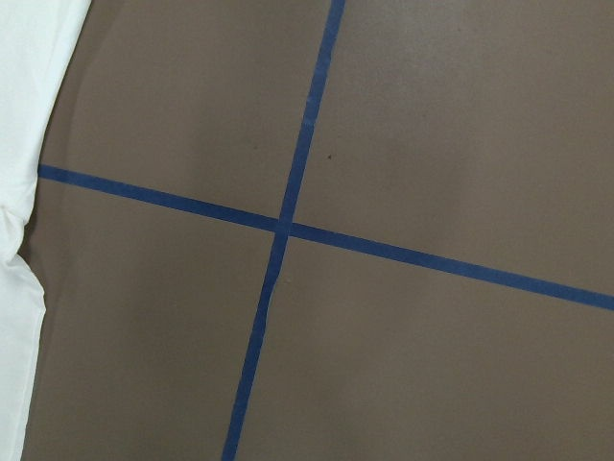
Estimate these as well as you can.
Q1. depth from camera for the point at 484,358
A1. 31.8 cm.

Q2. How far is the point at 252,241 from me, looking through this camera?
A2. 32.3 cm.

Q3. I'd like the distance from the camera to the point at 35,350.
A3. 32.7 cm.

Q4. What's the camera's distance to the point at 450,281?
A4. 31.9 cm.

Q5. How far off is the point at 396,284 from whoever took this picture?
A5. 32.0 cm.

